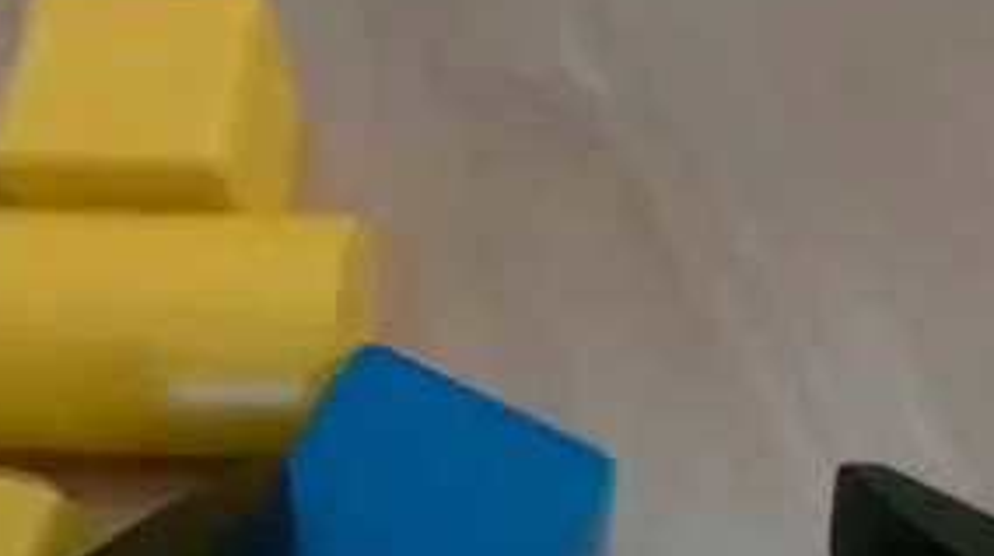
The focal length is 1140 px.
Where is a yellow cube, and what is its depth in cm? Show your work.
Position in the image: (148, 110)
Edges: (6, 88), (296, 95)
Size in the image = sqrt((296 - 6)^2 + (95 - 88)^2) = 290 px
Real size: about 3.8 cm
Distance from the camera = focal length * real size / size in the image = 1140 * 3.8 / 290 = 14.9 cm
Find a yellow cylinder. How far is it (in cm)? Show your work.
Position in the image: (85, 333)
Edges: (96, 453), (101, 215)
Size in the image = sqrt((101 - 96)^2 + (453 - 215)^2) = 238 px
Real size: about 2.9 cm
Distance from the camera = focal length * real size / size in the image = 1140 * 2.9 / 238 = 13.9 cm
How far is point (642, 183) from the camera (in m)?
0.161
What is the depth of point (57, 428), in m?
0.136
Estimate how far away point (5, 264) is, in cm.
13.2
